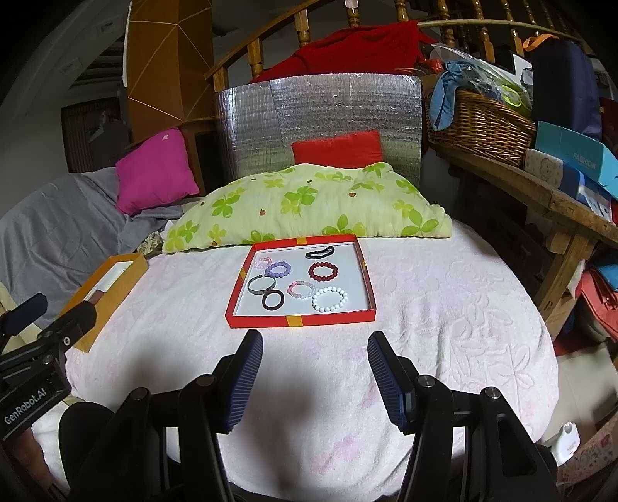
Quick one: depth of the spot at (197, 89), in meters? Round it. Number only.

0.82

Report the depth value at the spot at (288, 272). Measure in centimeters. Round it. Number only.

52

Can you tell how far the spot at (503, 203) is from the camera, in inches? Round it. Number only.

30

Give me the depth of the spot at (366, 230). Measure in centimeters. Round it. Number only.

62

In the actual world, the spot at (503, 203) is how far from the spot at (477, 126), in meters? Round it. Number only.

0.44

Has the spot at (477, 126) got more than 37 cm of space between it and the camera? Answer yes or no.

yes

